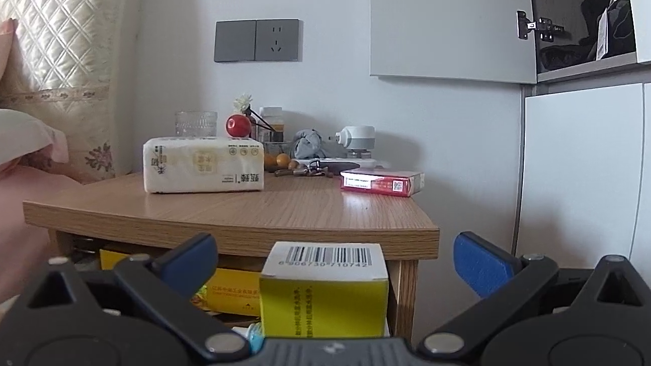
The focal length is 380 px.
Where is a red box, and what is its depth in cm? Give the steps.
Position in the image: (375, 181)
Edges: (342, 179), (423, 185)
Apparent span = sqrt((423 - 342)^2 + (185 - 179)^2) = 81 px
Actual span: about 9.5 cm
Distance from the camera = focal length * actual span / apparent span = 380 * 9.5 / 81 = 44.6 cm
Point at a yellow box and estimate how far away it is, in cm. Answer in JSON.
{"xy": [317, 290], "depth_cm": 14.2}
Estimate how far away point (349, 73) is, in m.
0.73
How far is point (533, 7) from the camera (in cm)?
68.9
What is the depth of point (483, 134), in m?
0.74
